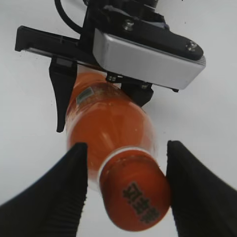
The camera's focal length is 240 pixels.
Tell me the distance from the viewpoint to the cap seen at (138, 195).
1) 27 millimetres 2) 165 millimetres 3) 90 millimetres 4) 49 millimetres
3) 90 millimetres
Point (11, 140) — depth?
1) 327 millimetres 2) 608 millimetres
1) 327 millimetres
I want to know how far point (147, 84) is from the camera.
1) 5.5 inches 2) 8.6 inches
2) 8.6 inches
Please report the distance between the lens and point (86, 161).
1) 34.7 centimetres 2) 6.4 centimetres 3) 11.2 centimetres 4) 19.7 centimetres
3) 11.2 centimetres
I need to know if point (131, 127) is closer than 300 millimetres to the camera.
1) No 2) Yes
2) Yes
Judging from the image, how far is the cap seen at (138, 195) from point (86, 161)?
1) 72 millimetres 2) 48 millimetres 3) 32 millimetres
3) 32 millimetres
